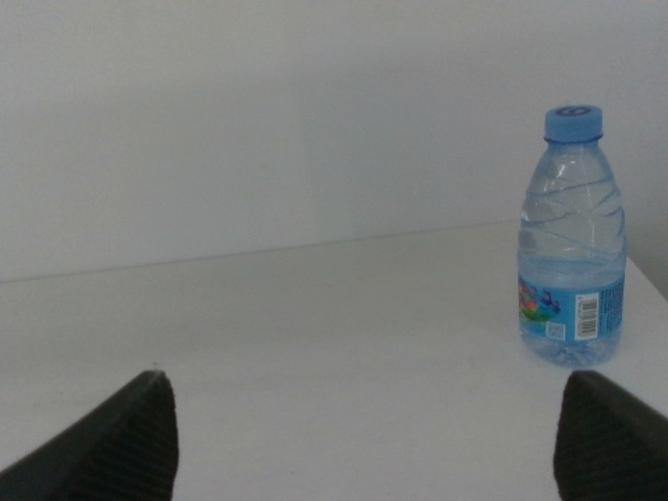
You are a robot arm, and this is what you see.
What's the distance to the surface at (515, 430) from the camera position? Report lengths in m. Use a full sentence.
The surface at (515, 430) sits 0.37 metres from the camera.
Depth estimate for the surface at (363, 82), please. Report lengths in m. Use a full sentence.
The depth of the surface at (363, 82) is 0.59 metres.
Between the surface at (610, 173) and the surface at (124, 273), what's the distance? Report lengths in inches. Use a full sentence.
Taking depth into account, the surface at (610, 173) and the surface at (124, 273) are 19 inches apart.
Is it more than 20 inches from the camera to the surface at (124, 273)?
yes
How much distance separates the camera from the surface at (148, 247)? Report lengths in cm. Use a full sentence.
The depth of the surface at (148, 247) is 67 centimetres.
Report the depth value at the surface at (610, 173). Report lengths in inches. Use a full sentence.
Along the camera's viewing axis, the surface at (610, 173) is 15 inches out.
